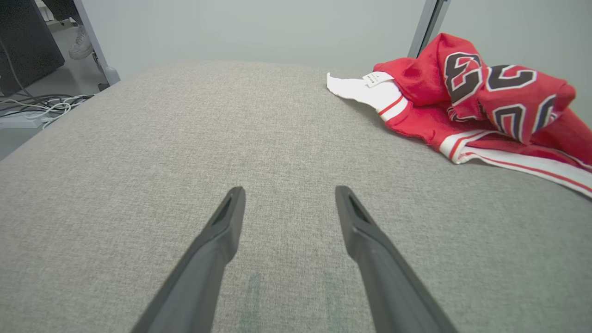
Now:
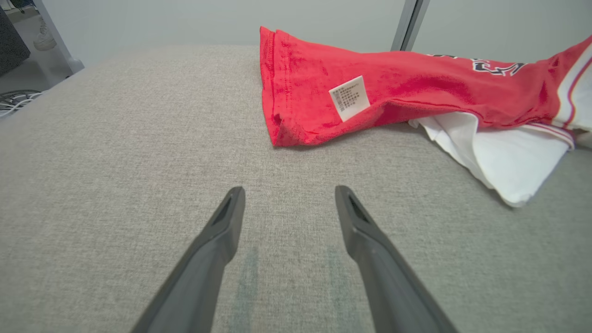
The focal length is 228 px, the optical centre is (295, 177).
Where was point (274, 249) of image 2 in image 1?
[300, 225]
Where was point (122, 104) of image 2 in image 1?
[169, 108]
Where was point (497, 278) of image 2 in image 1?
[488, 260]
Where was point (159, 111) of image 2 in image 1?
[202, 114]
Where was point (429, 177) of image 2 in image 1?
[432, 177]
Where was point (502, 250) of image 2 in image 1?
[494, 238]
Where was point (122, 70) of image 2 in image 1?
[166, 80]
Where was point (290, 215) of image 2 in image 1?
[314, 200]
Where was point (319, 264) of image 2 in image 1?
[338, 239]
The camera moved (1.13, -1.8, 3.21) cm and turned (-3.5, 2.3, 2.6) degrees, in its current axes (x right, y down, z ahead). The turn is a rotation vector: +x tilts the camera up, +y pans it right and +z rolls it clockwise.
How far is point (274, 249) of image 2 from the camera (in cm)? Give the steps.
Same point in image 1: (300, 225)
Lens distortion: small
Without the rotation = (300, 225) rotated by (3.5, -2.3, -2.6) degrees = (293, 211)
Shift in y = 211 - 249 = -38 px
Pixels from centre = 211 - 177 = 34 px
Depth = (focal length * move down - pixels from centre * move ahead) / shift = (228 * (-1.8) - 34 * 3.21) / (-38) = (-410.4 - 109.14) / (-38) = -519.54 / (-38) = 13.7 cm
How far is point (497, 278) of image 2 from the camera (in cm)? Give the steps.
Same point in image 1: (488, 260)
Lens distortion: too large to triangulate
Depth by eye: about 12.8 cm
